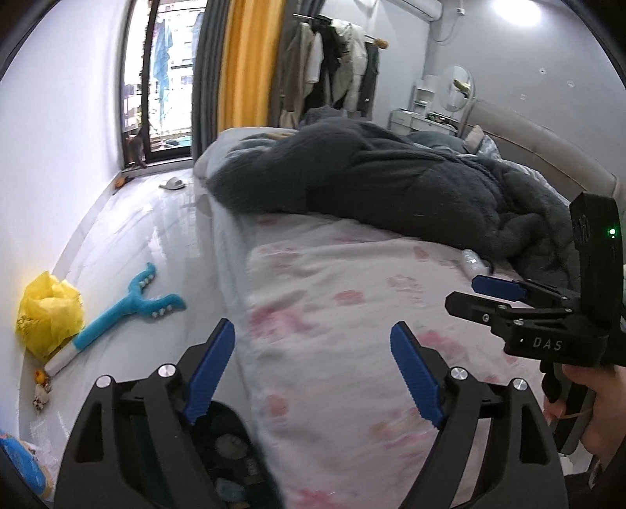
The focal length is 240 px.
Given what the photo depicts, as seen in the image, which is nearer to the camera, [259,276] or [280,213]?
[259,276]

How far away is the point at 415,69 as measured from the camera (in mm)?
1815

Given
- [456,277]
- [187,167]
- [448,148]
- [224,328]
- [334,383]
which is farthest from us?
[187,167]

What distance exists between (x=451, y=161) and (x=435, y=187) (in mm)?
115

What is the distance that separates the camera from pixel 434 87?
5.920ft

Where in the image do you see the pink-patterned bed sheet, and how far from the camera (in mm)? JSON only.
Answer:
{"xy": [333, 297], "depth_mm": 252}

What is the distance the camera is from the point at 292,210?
0.38 metres

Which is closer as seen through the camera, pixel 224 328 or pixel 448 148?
pixel 224 328

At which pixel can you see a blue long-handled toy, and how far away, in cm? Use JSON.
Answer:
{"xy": [129, 305], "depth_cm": 63.3}

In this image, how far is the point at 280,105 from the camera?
157.2 cm

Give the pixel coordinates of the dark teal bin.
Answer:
(230, 443)

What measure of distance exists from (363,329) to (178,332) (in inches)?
25.62

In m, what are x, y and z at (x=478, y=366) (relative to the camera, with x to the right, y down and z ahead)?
(0.173, 0.110, 0.188)

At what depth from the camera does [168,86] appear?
187.2 cm

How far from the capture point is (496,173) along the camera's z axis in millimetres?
412

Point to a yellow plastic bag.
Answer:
(50,309)

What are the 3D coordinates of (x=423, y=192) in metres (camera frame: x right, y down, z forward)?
(0.188, -0.114, 0.365)

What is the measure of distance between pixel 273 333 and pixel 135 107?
2.39 meters

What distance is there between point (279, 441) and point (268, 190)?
0.31m

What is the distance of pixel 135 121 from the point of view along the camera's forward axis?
1455 millimetres

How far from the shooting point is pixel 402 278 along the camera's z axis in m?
0.29
